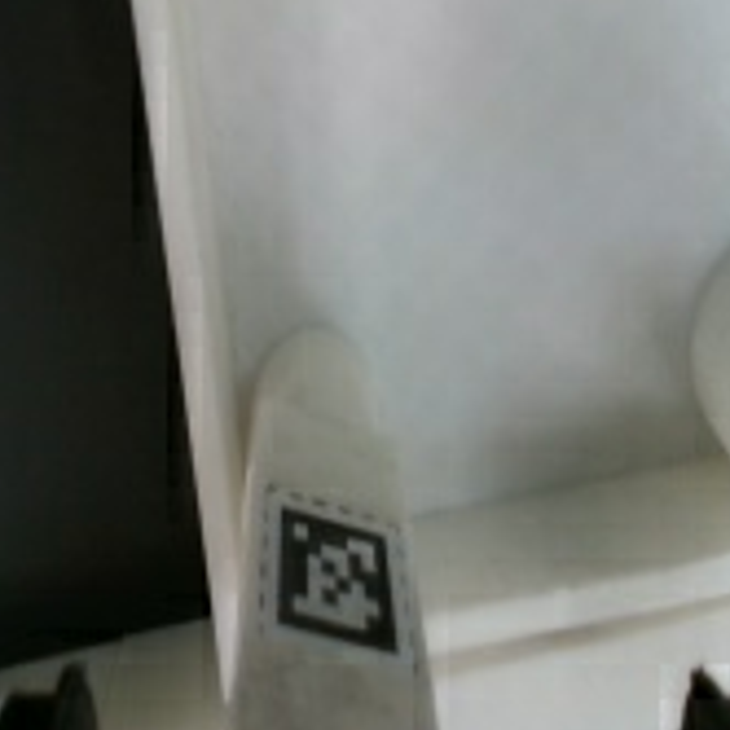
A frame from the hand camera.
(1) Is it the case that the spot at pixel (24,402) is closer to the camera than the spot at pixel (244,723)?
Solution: no
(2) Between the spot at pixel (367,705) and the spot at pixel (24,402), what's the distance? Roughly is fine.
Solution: ~11 cm
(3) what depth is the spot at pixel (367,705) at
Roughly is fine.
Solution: Its depth is about 10 cm.
